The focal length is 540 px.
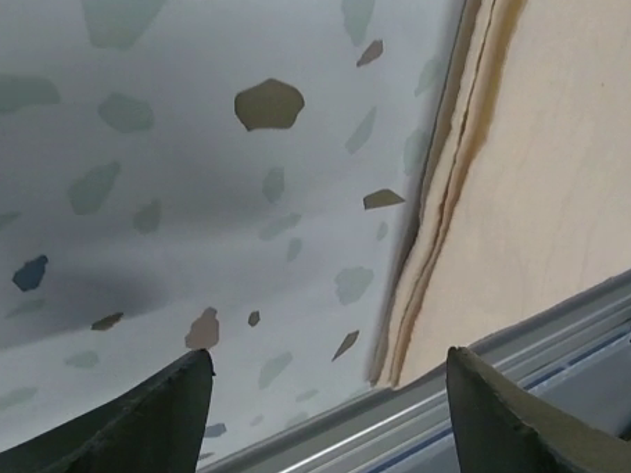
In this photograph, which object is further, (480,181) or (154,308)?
(480,181)

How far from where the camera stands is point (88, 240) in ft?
0.45

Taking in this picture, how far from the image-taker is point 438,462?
405 millimetres

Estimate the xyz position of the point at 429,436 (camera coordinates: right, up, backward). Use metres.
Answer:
(0.077, -0.136, -0.355)

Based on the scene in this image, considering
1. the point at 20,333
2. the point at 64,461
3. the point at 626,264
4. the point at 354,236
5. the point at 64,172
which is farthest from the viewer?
the point at 626,264

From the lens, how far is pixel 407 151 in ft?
0.57

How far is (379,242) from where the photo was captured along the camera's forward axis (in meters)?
0.20

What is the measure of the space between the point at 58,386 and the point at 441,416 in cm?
25.4

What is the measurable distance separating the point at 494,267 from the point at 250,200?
146mm

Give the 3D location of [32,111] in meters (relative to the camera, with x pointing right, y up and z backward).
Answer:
(-0.056, 0.025, -0.113)

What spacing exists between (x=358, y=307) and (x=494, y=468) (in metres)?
0.12

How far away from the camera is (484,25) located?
0.15 metres

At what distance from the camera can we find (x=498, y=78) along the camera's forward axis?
0.519 feet

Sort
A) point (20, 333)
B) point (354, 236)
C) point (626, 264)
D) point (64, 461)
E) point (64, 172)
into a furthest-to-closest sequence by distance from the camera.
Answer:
point (626, 264), point (354, 236), point (20, 333), point (64, 172), point (64, 461)

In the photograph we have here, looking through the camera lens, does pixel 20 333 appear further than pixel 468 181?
No

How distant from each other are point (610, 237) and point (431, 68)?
0.687ft

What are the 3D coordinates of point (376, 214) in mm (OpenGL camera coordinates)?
(21, 7, -186)

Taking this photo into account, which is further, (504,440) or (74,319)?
(74,319)

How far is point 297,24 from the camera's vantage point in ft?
0.42

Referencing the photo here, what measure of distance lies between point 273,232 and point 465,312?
0.464 feet

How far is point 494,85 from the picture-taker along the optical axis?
0.527 feet

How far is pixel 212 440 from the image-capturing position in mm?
226
